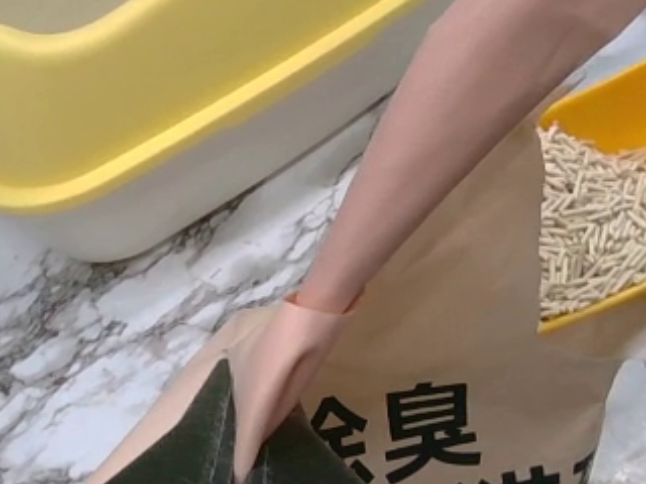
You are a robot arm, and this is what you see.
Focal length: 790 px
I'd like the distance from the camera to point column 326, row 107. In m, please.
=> The camera sees point column 326, row 107 at a depth of 0.474 m.
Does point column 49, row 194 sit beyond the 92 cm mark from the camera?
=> No.
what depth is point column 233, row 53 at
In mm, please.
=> The camera is separated from point column 233, row 53 by 406 mm.
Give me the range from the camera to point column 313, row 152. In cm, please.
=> Point column 313, row 152 appears at a camera distance of 50.1 cm.
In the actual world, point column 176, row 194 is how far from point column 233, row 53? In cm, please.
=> From point column 176, row 194 to point column 233, row 53 it is 8.4 cm.
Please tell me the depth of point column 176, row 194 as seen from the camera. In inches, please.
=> The range from the camera to point column 176, row 194 is 17.2 in.
